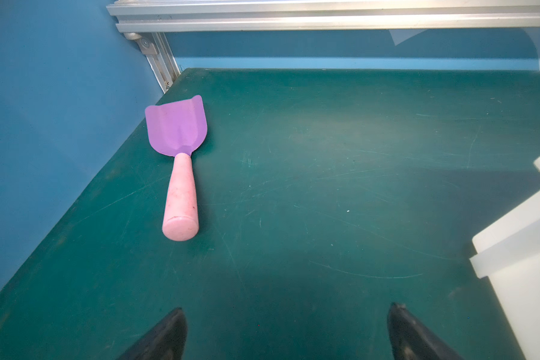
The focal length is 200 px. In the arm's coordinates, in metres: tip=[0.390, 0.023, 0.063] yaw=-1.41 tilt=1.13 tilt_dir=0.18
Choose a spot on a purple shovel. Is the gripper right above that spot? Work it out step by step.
Purple shovel: pixel (176, 130)
Going straight down, the gripper lands at: (287, 326)
Offset right in the picture: about -0.123 m
Offset up in the picture: about 0.175 m
Picture right, in the arm's axes = (cos(yaw), sin(yaw)) = (cos(-1.41), sin(-1.41)) = (0.160, -0.987)
Picture up, in the arm's axes = (-sin(yaw), cos(yaw)) = (0.987, 0.160)
Move = offset right * picture right + offset up * picture up = -0.123 * (0.160, -0.987) + 0.175 * (0.987, 0.160) = (0.153, 0.149) m
Target = tip + move = (0.390, 0.023) + (0.153, 0.149) = (0.543, 0.172) m
Distance to move = sqrt(0.153^2 + 0.149^2) = 0.214 m
Lined up (within 0.02 m)? 0.214 >= 0.02, so no
